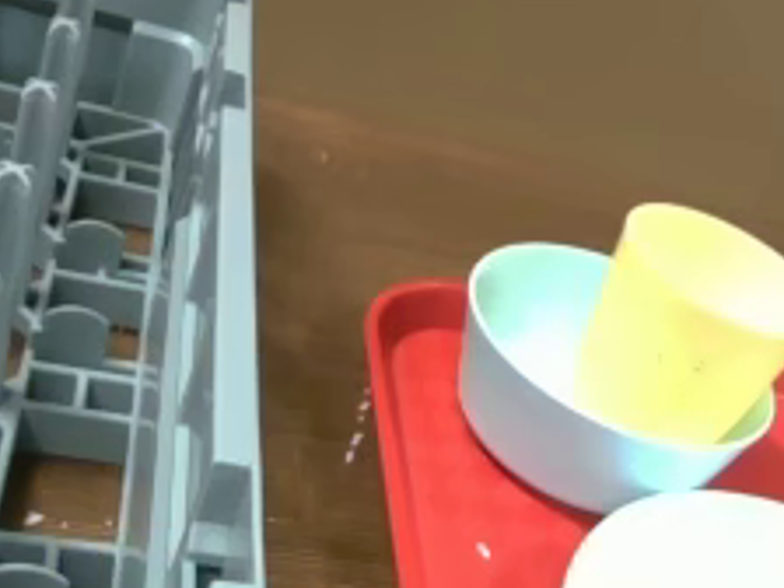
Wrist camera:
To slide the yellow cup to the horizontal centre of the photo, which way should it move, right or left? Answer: left
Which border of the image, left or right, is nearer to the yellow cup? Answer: right
